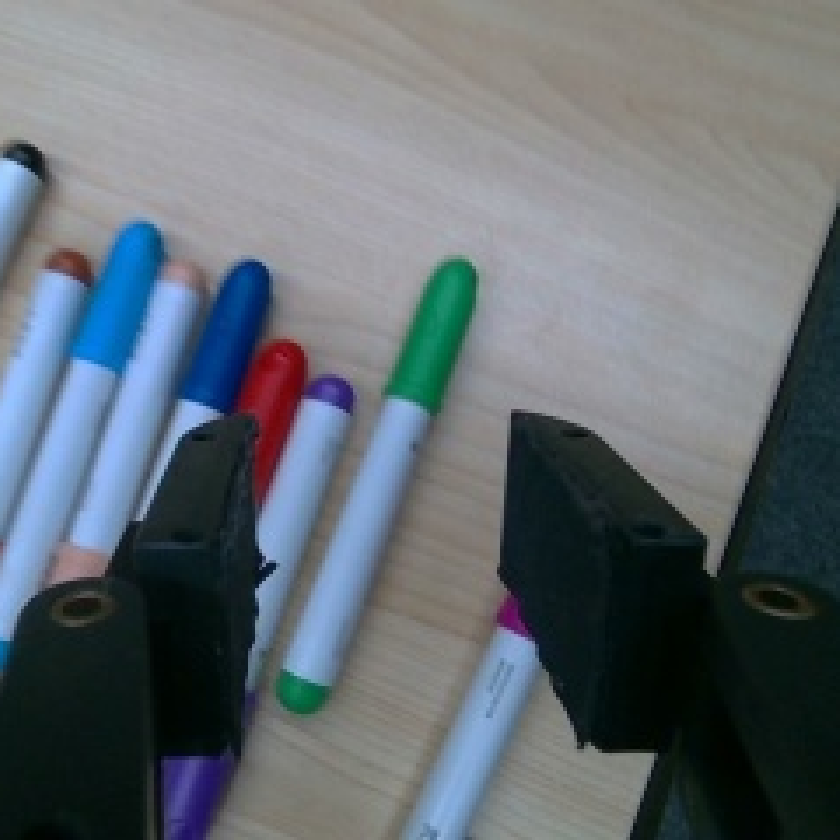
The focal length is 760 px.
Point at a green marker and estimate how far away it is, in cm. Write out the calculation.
Position in the image: (446, 309)
Edges: (296, 708), (464, 262)
Size in the image = sqrt((464 - 296)^2 + (708 - 262)^2) = 477 px
Physical size: about 13.4 cm
Depth = focal length * physical size / size in the image = 760 * 13.4 / 477 = 21.4 cm
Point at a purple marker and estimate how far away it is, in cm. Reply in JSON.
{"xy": [197, 778], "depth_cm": 19.7}
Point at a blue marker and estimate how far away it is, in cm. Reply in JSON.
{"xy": [124, 288], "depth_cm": 22.5}
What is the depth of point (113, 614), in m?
0.068
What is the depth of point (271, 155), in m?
0.249
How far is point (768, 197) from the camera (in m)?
0.239
